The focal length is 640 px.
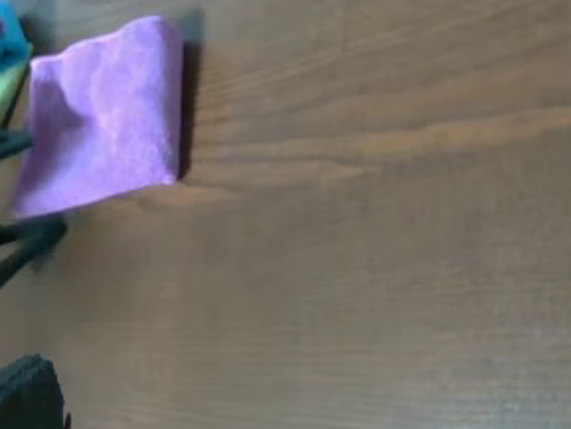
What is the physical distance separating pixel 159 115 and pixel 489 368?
28.6 centimetres

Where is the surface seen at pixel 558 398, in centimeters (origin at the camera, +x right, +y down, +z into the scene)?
(11.5, 7.7, 26.3)

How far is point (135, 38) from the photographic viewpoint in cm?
47.5

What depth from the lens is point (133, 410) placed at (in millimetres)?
431

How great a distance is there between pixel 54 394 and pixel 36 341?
1.490 feet

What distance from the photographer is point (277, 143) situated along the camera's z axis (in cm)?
40.9

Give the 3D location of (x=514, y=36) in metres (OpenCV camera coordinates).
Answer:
(0.120, -0.093, 0.317)

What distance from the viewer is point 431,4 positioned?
357 mm

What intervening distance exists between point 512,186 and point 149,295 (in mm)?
260

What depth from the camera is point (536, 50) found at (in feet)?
1.007

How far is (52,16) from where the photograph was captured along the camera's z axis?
2.192ft

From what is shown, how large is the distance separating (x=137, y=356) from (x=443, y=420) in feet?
0.737

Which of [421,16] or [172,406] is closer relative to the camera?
[421,16]

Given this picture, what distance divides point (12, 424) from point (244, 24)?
0.409m

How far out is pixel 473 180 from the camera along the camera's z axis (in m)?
0.313

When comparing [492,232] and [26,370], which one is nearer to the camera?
[26,370]

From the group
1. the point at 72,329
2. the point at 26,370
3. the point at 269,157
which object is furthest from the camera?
the point at 72,329

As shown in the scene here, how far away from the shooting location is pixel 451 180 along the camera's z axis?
321 mm

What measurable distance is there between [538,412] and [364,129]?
0.579ft

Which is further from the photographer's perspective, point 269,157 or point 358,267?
point 269,157

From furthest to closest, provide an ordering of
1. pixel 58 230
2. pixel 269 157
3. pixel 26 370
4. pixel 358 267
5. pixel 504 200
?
pixel 58 230
pixel 269 157
pixel 358 267
pixel 504 200
pixel 26 370

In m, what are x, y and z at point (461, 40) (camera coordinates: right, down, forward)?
(0.097, -0.095, 0.338)

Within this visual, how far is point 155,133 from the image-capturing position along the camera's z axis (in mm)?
457
